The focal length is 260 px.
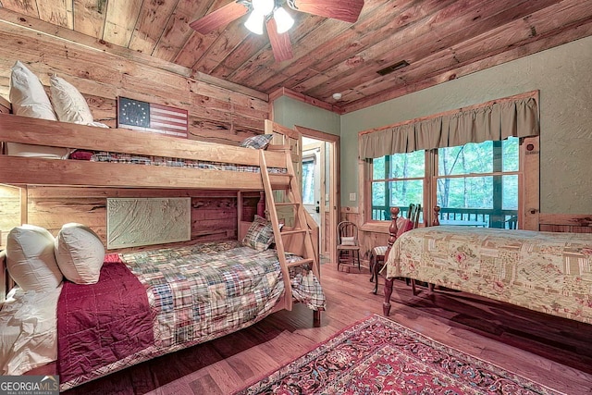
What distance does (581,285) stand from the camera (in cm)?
146

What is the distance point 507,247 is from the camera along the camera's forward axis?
1.74 meters

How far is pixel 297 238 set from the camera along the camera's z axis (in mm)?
2451

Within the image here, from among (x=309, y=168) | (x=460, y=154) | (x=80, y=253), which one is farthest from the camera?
(x=309, y=168)

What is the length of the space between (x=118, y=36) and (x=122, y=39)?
5 centimetres

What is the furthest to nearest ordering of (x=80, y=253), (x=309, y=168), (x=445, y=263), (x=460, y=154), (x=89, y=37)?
(x=309, y=168) > (x=460, y=154) > (x=89, y=37) > (x=445, y=263) > (x=80, y=253)

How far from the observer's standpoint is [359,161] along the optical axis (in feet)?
13.6

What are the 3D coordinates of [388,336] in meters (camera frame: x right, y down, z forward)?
(0.72, 1.08, 2.01)

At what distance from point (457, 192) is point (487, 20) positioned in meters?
1.82

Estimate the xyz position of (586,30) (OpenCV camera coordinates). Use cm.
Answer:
(261, -149, 231)

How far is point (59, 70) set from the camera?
241 cm

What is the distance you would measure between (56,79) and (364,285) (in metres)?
3.46

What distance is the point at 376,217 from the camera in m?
4.03

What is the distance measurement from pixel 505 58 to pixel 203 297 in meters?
3.72

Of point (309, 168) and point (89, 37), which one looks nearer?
point (89, 37)

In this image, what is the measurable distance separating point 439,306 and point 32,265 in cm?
323

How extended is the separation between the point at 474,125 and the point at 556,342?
2.18 meters

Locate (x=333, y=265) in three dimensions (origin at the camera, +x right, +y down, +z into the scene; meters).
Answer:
(0.59, 1.08, 4.08)

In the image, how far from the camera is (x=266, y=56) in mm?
2816

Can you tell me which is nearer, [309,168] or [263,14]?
[263,14]

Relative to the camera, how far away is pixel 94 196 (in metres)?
2.51

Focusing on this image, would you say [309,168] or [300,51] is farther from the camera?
[309,168]

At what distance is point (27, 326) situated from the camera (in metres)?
1.20
